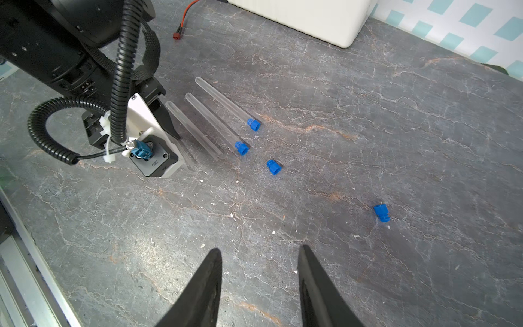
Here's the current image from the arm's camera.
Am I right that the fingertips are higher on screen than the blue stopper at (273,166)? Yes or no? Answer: No.
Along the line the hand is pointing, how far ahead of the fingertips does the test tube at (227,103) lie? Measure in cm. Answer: Roughly 28.4 centimeters ahead of the tips.
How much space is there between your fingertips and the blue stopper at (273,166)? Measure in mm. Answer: About 194 millimeters straight-line.
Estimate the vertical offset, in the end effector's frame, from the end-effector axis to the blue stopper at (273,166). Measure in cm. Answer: It's 4.8 centimeters down in the gripper's frame.
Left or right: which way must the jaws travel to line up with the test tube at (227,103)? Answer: I'd say left.
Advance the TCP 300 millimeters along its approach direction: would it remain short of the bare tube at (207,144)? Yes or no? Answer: no
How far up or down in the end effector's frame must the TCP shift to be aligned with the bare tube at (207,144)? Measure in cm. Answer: It's 3.1 centimeters down.
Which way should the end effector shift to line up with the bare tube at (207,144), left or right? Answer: Hmm, left.
